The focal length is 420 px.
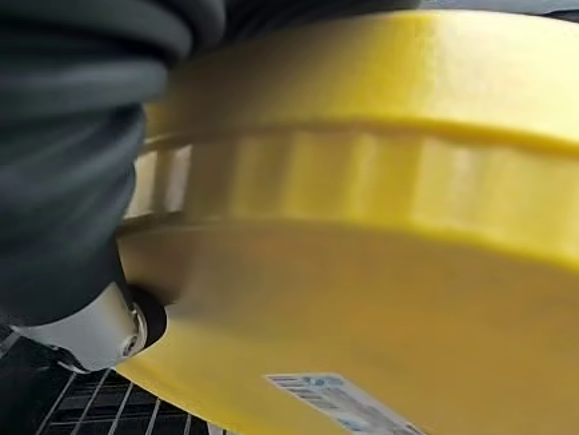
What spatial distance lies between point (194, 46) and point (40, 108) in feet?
0.09

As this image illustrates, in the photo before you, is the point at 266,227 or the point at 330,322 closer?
the point at 266,227

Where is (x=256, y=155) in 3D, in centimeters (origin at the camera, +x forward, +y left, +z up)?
(7.1, 0.6, 1.0)

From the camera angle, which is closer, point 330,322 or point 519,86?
point 519,86

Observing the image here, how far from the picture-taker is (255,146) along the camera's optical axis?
0.07m

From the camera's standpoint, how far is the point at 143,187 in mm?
82

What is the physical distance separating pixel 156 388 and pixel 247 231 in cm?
15.0

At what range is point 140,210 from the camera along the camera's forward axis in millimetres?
81

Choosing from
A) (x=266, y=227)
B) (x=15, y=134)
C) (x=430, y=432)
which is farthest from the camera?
(x=430, y=432)

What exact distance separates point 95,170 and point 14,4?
0.072ft

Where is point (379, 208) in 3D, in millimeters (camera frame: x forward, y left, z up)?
(64, -13, 1)

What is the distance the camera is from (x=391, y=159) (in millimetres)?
64

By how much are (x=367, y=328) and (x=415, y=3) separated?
72 millimetres

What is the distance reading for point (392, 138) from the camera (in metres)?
0.07

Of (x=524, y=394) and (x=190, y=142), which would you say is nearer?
(x=190, y=142)

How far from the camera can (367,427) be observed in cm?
18.5

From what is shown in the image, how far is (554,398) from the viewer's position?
0.400 feet

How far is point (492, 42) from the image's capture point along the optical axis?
2.67 inches

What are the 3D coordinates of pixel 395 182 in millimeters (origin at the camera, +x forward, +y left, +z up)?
(64, -15, 5)

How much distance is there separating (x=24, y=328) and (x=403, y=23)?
0.284 feet

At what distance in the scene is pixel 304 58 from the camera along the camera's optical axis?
0.07 metres

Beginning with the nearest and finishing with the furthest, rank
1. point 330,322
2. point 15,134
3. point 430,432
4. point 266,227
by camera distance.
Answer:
point 15,134 < point 266,227 < point 330,322 < point 430,432

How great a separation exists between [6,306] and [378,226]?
0.06 meters
